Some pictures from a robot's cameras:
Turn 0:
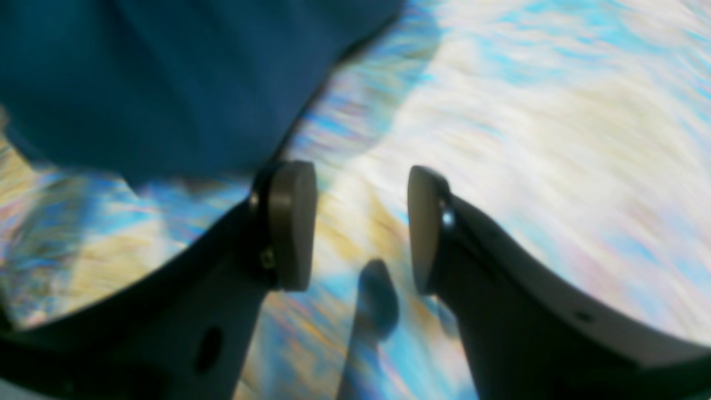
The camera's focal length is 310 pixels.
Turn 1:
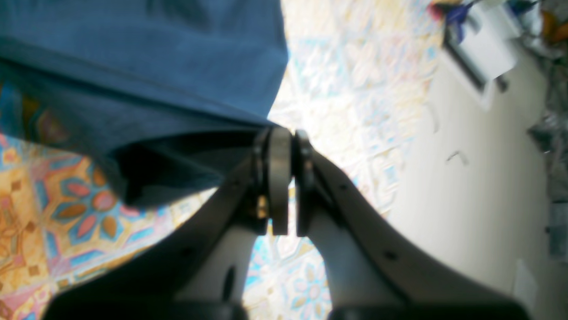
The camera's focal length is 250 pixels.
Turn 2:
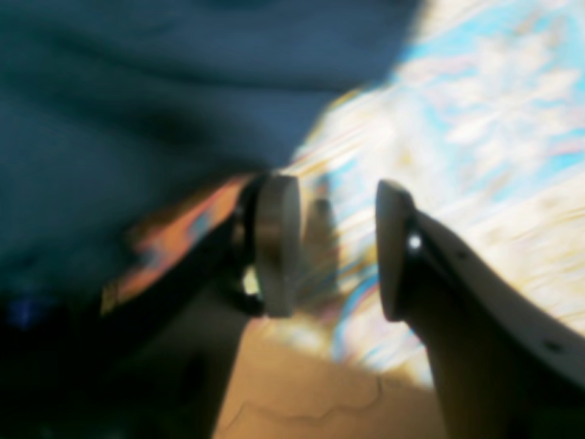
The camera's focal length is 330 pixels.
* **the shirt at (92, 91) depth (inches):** 6.2
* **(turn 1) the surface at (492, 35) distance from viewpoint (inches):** 21.4
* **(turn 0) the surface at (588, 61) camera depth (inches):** 8.0
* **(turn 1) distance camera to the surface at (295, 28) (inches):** 13.3
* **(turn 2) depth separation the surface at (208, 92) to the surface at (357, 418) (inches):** 1.1
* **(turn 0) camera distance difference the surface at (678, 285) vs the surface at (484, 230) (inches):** 2.7
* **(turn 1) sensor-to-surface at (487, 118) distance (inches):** 22.6
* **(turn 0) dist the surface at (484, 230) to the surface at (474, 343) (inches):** 1.2
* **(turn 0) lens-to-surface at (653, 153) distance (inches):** 6.8
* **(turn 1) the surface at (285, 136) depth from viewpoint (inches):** 4.2
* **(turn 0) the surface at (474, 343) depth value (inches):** 3.1
